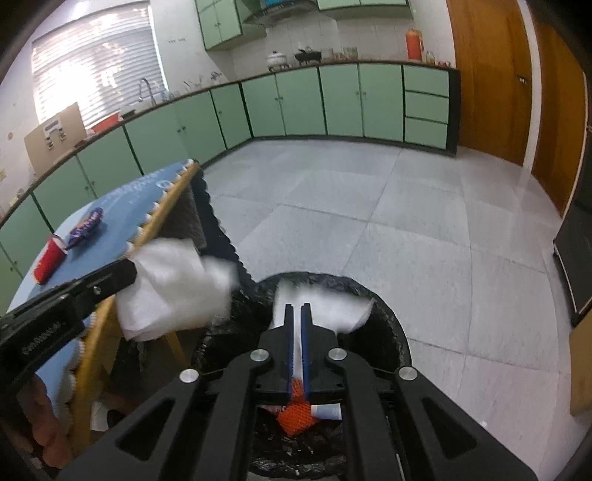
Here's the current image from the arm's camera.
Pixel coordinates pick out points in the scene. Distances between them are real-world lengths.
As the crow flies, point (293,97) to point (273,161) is 2.6 ft.
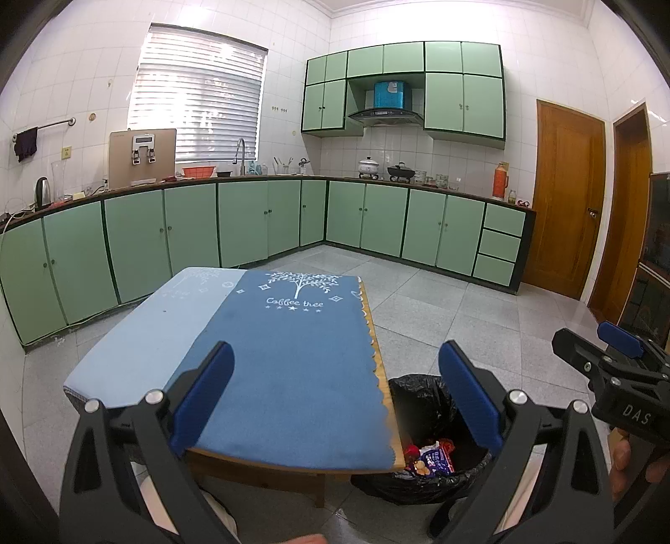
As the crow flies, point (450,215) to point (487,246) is 1.4 ft.
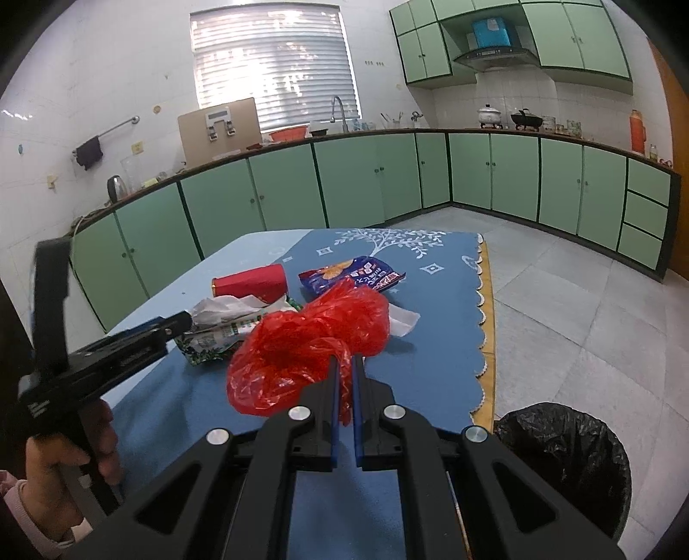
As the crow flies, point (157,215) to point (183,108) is 3.2 ft.
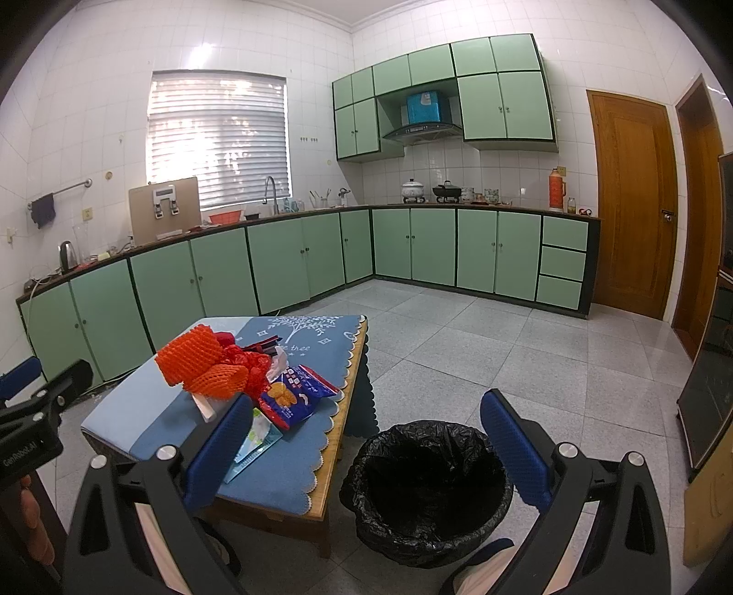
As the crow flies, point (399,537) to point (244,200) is 8.8 ft.
